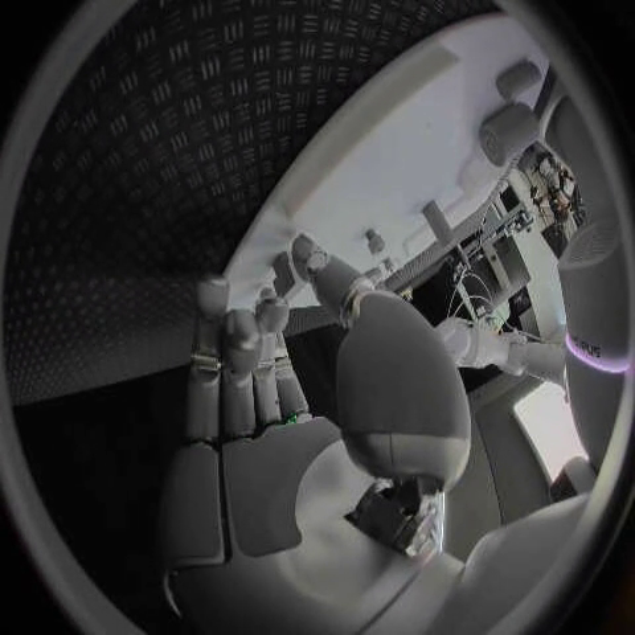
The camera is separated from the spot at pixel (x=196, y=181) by 60 mm.
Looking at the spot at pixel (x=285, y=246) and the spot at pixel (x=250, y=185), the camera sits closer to the spot at pixel (x=250, y=185).
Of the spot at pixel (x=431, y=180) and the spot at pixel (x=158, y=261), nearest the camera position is the spot at pixel (x=158, y=261).
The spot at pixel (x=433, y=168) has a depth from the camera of 92 mm.
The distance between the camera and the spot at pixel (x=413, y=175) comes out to 91 mm.
